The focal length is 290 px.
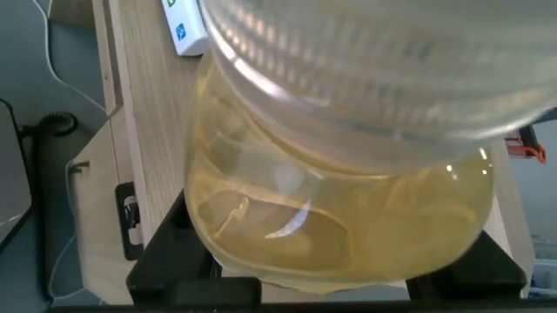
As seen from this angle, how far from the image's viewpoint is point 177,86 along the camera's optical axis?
1.256 ft

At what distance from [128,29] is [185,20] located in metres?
0.07

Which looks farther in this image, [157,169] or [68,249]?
[68,249]

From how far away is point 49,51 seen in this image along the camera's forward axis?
0.88 meters

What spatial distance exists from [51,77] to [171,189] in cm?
81.8

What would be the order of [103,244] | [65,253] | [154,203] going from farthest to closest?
[65,253] > [103,244] > [154,203]

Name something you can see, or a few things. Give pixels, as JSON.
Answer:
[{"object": "bottle", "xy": [349, 200]}]

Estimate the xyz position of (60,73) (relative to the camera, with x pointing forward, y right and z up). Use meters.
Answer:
(0.886, -0.685, 0.253)

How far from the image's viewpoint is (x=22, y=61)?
829 mm

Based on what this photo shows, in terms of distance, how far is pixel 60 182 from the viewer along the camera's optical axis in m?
0.83

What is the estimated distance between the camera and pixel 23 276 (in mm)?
755

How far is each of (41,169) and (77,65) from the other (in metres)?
0.35

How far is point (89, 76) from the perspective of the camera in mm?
939

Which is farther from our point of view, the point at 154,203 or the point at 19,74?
the point at 19,74

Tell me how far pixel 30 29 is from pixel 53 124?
11.94 inches

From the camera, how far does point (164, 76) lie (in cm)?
37.3

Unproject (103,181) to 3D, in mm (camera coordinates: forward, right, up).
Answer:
(510, -317, -49)

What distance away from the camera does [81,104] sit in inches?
35.66
